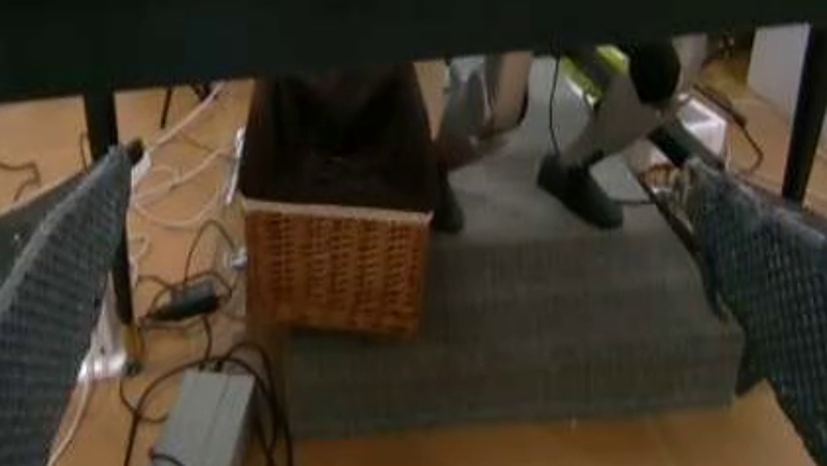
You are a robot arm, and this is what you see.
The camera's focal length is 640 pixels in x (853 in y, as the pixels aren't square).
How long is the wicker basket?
It comes to about 28.7 cm.

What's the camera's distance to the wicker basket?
About 105.3 cm from the camera.

